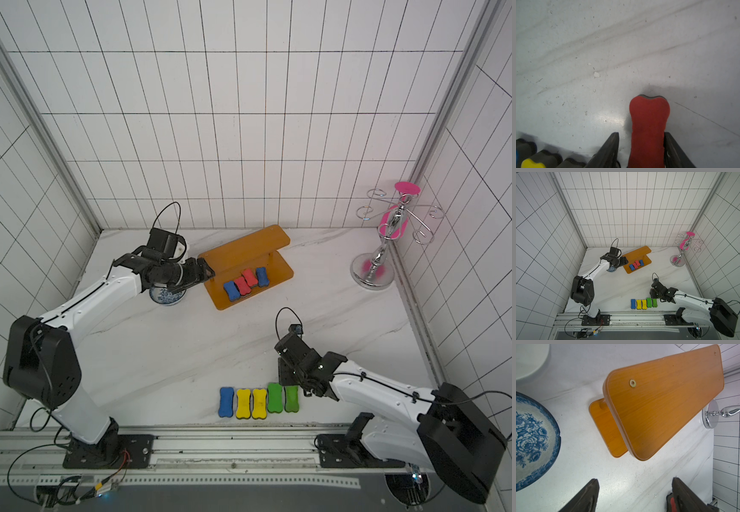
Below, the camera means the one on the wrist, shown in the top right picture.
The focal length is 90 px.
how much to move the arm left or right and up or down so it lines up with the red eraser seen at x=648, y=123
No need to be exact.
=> Right 0 inches and up 1 inch
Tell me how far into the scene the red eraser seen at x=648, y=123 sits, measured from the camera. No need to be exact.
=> 3 inches
